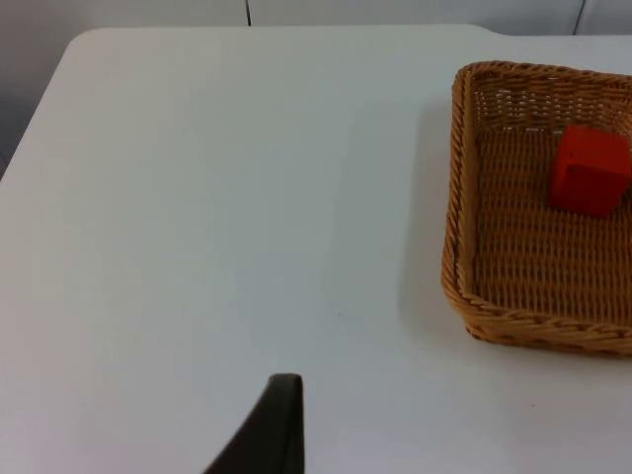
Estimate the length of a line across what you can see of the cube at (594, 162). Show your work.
Actual size: about 7.0 cm
Edges: (582, 213), (602, 131)
Apparent size = sqrt((602 - 582)^2 + (213 - 131)^2) = 84 px
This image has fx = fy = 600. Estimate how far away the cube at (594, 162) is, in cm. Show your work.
Distance = focal length * actual size / apparent size = 600 * 7.0 / 84 = 50.0 cm
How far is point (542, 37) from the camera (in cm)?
72.8
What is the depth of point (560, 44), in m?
0.716
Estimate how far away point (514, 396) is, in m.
0.429
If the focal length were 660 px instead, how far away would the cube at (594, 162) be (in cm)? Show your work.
Distance = focal length * actual size / apparent size = 660 * 7.0 / 84 = 55.0 cm
